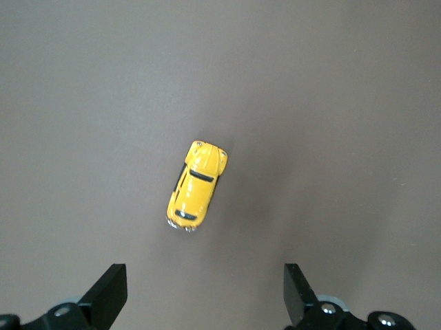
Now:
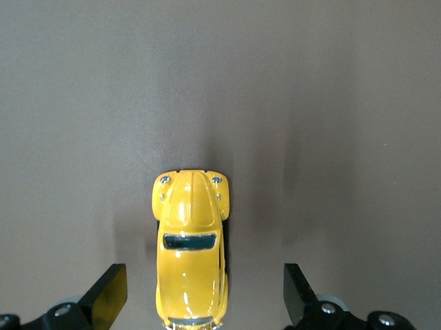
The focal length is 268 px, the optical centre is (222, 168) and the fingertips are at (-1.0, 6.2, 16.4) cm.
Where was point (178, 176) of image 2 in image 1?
[205, 145]
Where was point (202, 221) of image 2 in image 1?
[210, 169]
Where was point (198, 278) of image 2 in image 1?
[198, 193]
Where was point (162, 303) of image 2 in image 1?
[175, 200]
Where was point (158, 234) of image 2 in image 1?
[186, 167]
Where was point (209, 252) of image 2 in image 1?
[208, 184]
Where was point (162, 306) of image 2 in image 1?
[174, 202]
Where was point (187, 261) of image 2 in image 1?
[196, 183]
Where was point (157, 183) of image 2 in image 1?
[194, 144]
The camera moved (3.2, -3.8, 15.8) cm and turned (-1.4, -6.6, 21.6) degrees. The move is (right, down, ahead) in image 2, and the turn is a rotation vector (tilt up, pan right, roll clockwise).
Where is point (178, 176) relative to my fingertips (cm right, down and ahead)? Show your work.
Match in image 1: (205, 145)
Lens distortion: small
Without the rotation = (205, 145) rotated by (1.4, 6.6, -21.6) degrees = (227, 141)
Shift in x = 227 − 178 = 49 px
Pixels from centre = 227 − 222 = 5 px
Depth = (focal length × move right − pixels from centre × move ahead) / shift = (268 × 3.2 − 5 × 15.8) / 49 = (857.6 − 79) / 49 = 778.6 / 49 = 15.9 cm
Right of the camera = (x − centre x) × depth / focal length = (178 − 222) × 15.9 / 268 = -2.6 cm
Down from the camera = (y − centre y) × depth / focal length = (176 − 168) × 15.9 / 268 = 0.5 cm
From the fingertips = (right, down, depth) − fingertips = (-2.6, 0.5, 15.9) − (-1.0, 6.2, 16.4) = (-1.6, -5.7, -0.5) cm
Between the fingers? no
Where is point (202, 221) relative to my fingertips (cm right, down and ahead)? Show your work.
Match in image 1: (210, 169)
Lens distortion: small
Without the rotation = (210, 169) rotated by (1.4, 6.6, -21.6) degrees = (240, 161)
Shift in y = 161 − 221 = -60 px
Pixels from centre = 161 − 168 = -7 px
Depth = (focal length × move down − pixels from centre × move ahead) / shift = (268 × (-3.8) − (-7) × 15.8) / (-60) = (-1018.4 − (-110.6)) / (-60) = -907.8 / (-60) = 15.1 cm
Right of the camera = (x − centre x) × depth / focal length = (202 − 222) × 15.1 / 268 = -1.1 cm
Down from the camera = (y − centre y) × depth / focal length = (221 − 168) × 15.1 / 268 = 3.0 cm
From the fingertips = (right, down, depth) − fingertips = (-1.1, 3.0, 15.1) − (-1.0, 6.2, 16.4) = (-0.1, -3.2, -1.3) cm
Between the fingers? no
